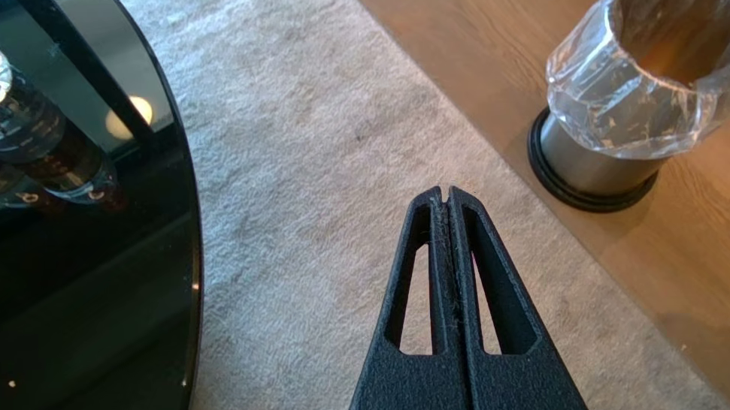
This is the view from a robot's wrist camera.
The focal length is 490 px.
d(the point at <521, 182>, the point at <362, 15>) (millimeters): 473
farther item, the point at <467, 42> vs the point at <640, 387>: point at <467, 42>
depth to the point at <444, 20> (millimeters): 1018
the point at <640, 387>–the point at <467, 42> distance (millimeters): 697
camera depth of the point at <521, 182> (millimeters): 847
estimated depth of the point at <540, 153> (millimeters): 849
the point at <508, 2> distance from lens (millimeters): 1041
